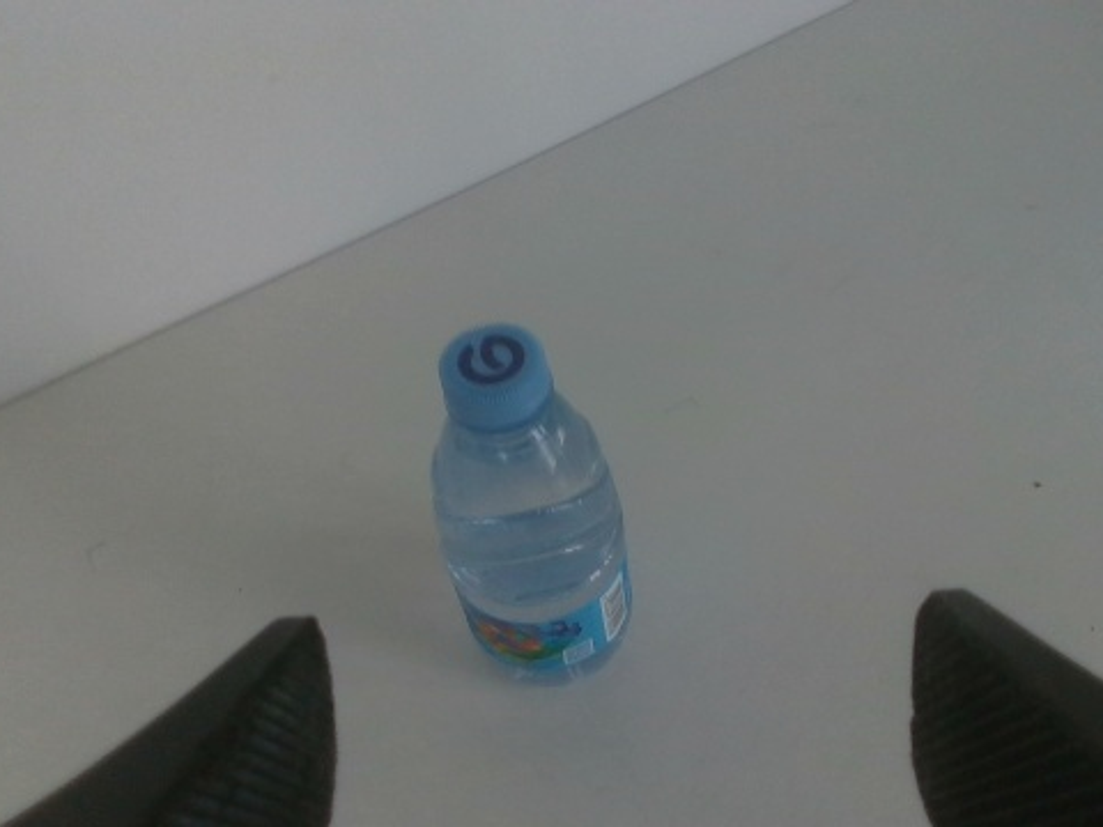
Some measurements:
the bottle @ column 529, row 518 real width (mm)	62
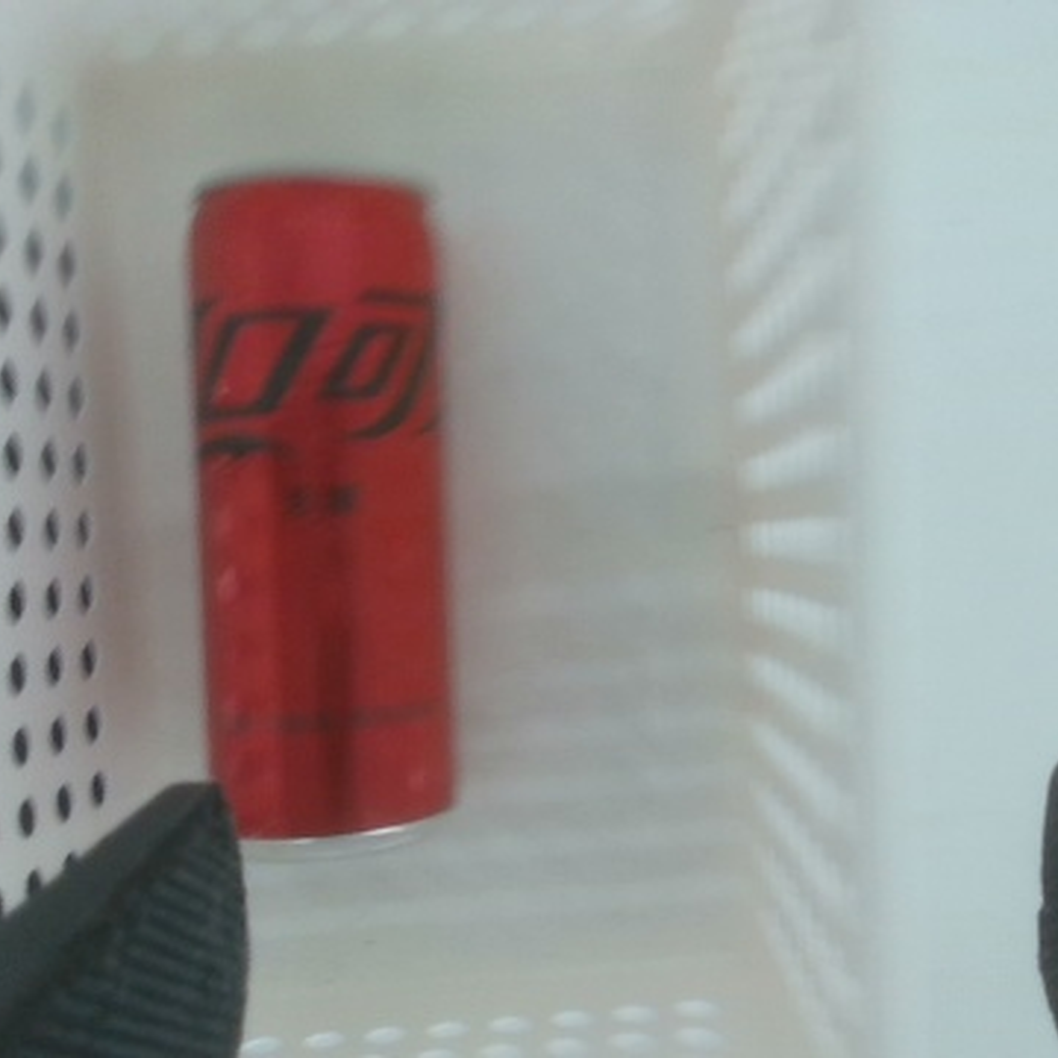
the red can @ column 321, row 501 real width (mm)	48
